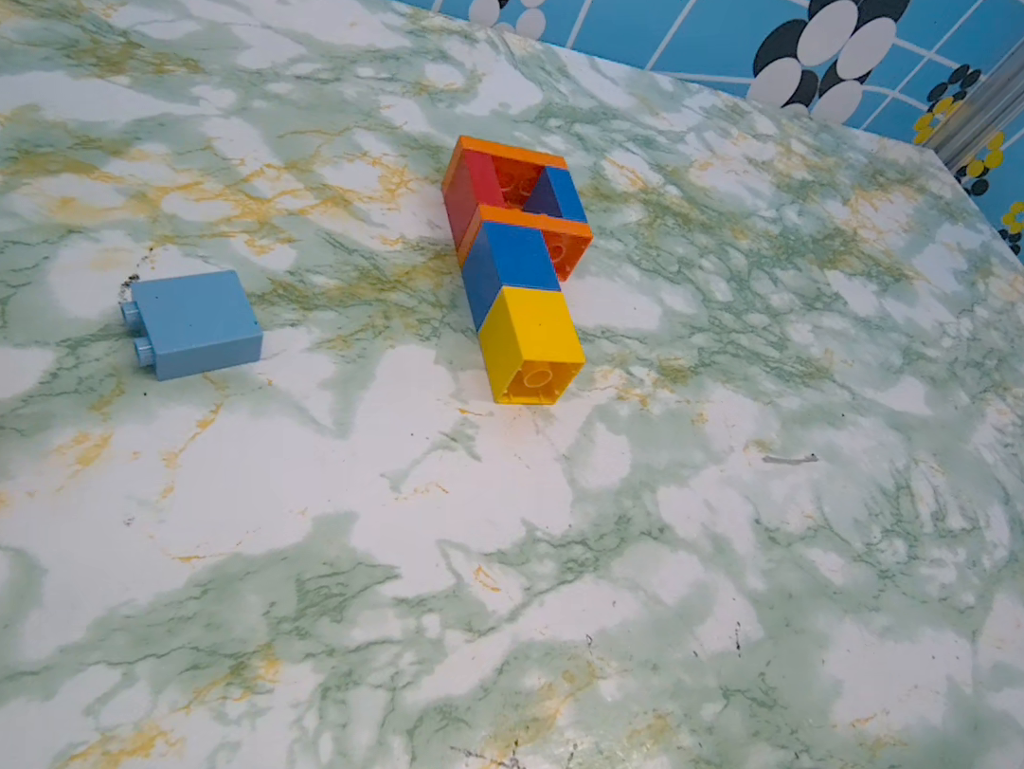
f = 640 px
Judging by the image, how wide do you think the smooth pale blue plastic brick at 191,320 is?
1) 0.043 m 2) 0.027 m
1
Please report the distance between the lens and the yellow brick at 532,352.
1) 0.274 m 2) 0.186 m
1
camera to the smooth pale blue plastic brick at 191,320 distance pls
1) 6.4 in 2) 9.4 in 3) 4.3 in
2
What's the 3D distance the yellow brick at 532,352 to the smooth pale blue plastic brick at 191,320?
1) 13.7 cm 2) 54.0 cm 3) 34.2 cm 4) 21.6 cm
1
